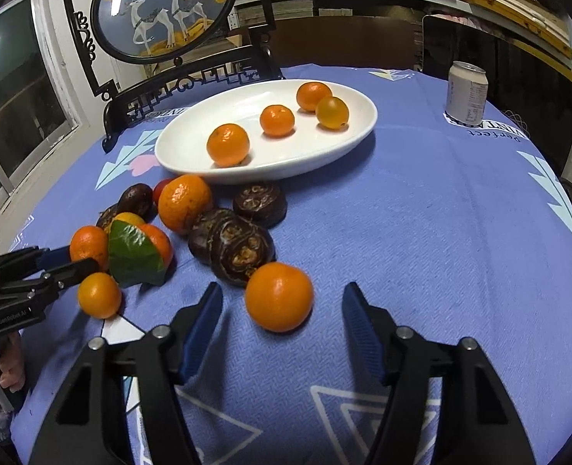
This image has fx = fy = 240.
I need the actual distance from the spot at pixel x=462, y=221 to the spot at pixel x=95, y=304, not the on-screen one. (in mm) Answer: roughly 282 millimeters
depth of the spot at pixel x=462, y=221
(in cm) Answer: roughly 15.0 centimeters
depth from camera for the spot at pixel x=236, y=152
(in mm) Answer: roughly 195 millimeters
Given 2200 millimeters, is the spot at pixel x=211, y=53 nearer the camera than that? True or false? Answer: true
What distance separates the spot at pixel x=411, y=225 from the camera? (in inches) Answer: roughly 6.2 inches
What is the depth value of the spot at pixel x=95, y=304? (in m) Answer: roughly 0.121 meters
